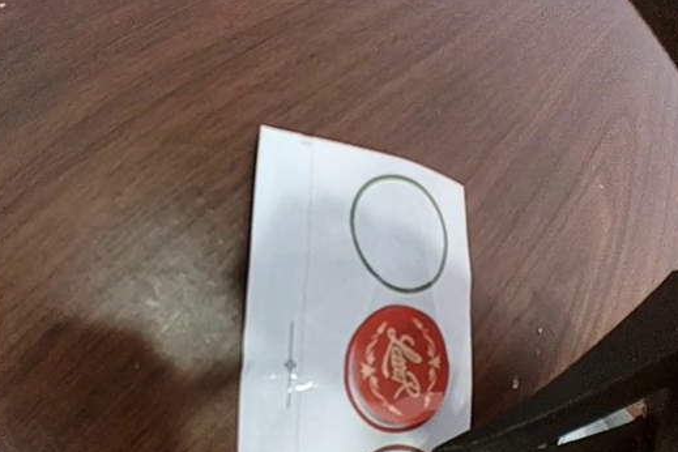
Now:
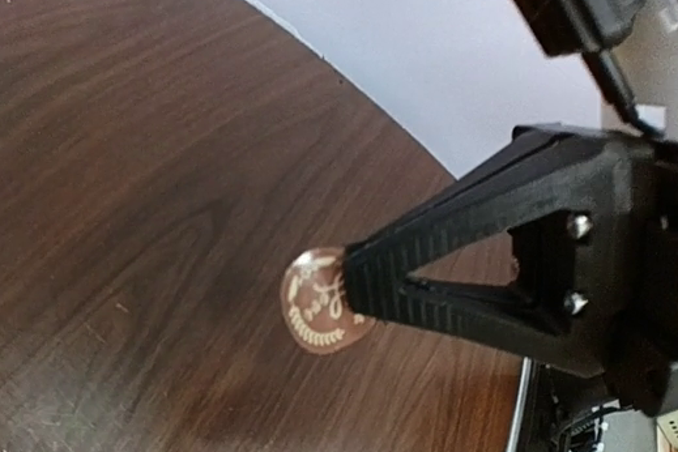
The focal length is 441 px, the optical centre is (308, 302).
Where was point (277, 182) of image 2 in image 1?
[648, 104]
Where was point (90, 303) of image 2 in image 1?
[582, 173]
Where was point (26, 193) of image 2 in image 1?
[502, 31]
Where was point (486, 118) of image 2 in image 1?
out of view
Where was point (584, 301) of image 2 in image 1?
moved
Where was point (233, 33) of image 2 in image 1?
out of view
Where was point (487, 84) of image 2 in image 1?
out of view
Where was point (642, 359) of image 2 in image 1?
on the gripper
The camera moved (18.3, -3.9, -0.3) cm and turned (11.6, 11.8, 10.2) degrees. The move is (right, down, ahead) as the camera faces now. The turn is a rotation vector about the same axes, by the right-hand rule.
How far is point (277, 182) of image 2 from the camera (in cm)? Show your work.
Match in image 1: (648, 104)
Lens distortion: too large to triangulate
Depth ≈ 29.6 cm
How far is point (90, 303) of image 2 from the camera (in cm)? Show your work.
Match in image 1: (582, 173)
Lens distortion: too large to triangulate
Depth ≈ 19.8 cm
